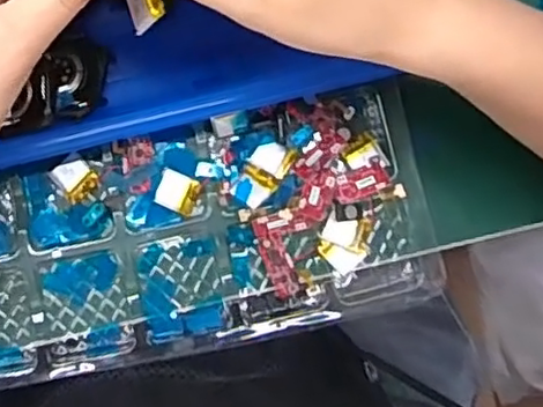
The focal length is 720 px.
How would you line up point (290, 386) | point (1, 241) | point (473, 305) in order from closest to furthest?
point (1, 241)
point (290, 386)
point (473, 305)

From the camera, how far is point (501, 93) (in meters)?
0.30

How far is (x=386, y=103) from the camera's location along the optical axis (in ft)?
1.28

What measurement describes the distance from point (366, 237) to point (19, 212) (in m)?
0.18

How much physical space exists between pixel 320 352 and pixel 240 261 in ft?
0.45

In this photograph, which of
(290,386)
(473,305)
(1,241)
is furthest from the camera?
(473,305)

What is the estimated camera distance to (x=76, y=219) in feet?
1.20

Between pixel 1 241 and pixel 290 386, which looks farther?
pixel 290 386

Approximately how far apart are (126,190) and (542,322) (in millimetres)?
654

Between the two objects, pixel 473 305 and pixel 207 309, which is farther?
pixel 473 305

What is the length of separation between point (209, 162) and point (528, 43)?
16.1 centimetres

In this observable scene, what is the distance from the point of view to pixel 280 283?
382 mm

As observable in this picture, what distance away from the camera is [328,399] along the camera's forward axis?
0.49 m

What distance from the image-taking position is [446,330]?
606mm

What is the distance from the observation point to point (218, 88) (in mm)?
364

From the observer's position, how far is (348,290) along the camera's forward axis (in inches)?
15.26

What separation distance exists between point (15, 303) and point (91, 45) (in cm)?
13.6

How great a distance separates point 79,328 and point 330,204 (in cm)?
14.2

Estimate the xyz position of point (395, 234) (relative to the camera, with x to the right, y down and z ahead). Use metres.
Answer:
(0.062, 0.014, 0.395)

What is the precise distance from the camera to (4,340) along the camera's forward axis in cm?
36.0

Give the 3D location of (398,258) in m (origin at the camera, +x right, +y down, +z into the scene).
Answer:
(0.063, 0.026, 0.395)

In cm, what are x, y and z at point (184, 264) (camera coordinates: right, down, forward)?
(-4.5, 3.1, 37.7)
